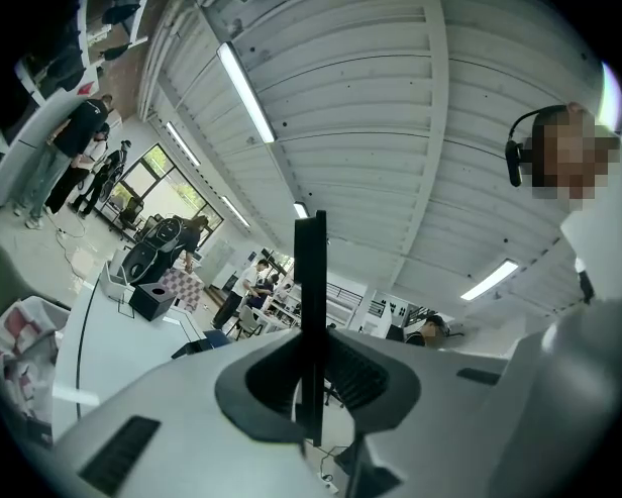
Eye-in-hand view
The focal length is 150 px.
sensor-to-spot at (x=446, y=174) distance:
3.9ft.
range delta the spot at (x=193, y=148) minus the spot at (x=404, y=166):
4.6ft.
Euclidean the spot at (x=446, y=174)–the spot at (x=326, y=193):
5.5ft.
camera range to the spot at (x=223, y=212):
16.1ft.
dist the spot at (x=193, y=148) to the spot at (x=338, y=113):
12.0ft.
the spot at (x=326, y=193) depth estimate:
7.9ft.
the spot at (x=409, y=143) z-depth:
3.9ft.
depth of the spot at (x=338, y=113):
4.3ft.
